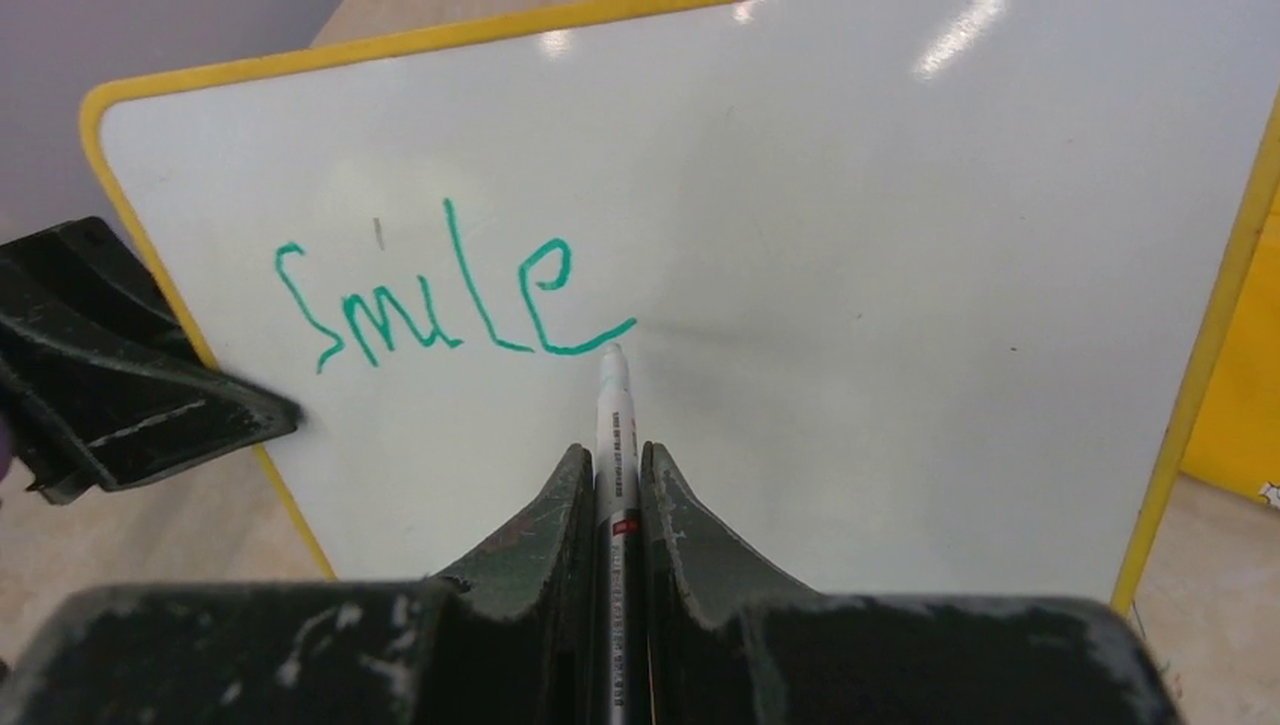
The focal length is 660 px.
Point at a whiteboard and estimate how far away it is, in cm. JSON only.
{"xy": [877, 207], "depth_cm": 17.5}
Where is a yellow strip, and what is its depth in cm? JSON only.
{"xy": [1197, 384], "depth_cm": 18.0}
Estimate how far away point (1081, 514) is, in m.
0.21
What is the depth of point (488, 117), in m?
0.19
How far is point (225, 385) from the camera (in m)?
0.26
